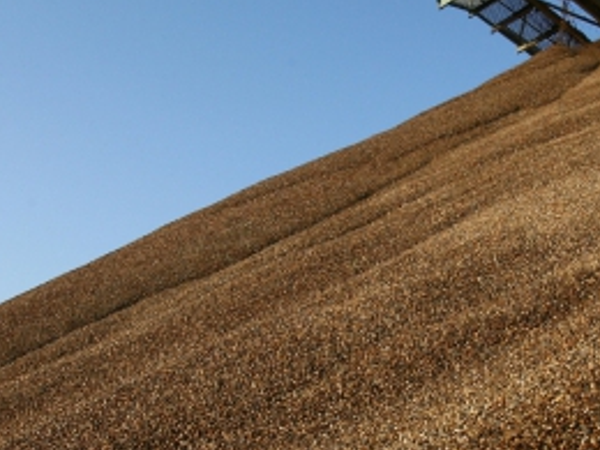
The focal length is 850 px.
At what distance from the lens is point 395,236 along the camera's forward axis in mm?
11930

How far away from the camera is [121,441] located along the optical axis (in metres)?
8.26

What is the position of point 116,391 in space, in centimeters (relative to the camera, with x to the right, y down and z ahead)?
(-198, 185, 963)

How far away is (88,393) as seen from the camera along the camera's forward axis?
9953 mm

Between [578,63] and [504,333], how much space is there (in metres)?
13.0

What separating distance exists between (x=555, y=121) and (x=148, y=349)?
8382 mm

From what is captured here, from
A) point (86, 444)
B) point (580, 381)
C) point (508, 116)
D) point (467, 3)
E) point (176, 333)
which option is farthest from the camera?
point (467, 3)

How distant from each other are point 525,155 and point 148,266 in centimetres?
654

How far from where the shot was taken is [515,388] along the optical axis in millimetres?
6410

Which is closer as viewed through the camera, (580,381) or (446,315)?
(580,381)

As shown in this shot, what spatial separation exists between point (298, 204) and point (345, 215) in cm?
165

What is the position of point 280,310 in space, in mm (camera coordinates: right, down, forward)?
(-214, 1064, 10587)

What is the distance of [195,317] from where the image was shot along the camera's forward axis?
11.4 meters

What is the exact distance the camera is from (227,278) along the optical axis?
12.9 metres

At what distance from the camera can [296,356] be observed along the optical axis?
349 inches

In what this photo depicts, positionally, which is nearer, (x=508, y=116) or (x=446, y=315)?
(x=446, y=315)

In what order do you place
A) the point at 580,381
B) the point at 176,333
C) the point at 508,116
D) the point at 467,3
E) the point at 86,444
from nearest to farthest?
1. the point at 580,381
2. the point at 86,444
3. the point at 176,333
4. the point at 508,116
5. the point at 467,3

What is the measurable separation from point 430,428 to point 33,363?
24.5ft

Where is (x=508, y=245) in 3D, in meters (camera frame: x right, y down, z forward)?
(2.45, 0.24, 9.78)

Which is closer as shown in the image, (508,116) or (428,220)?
(428,220)

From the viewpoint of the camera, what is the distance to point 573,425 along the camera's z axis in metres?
5.57

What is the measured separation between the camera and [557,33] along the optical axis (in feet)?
68.1

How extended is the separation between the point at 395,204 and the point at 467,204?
5.72ft
